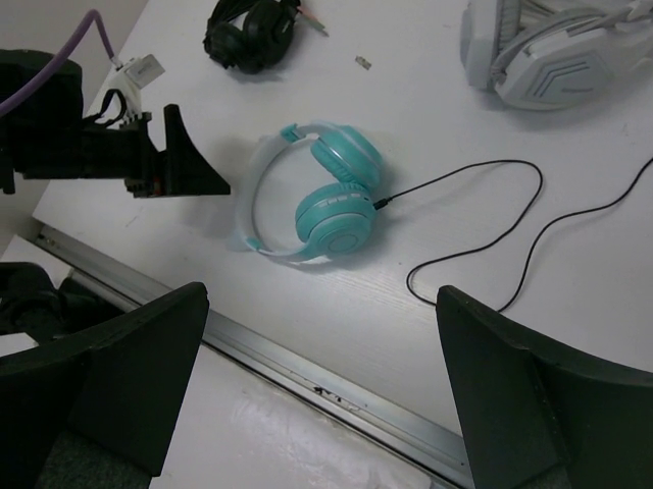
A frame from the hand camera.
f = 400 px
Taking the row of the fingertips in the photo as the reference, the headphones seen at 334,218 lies above it.
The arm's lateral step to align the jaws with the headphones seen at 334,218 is 0.003 meters to the right.
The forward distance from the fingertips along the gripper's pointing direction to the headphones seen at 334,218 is 0.199 meters.
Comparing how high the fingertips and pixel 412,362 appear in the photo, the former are higher.
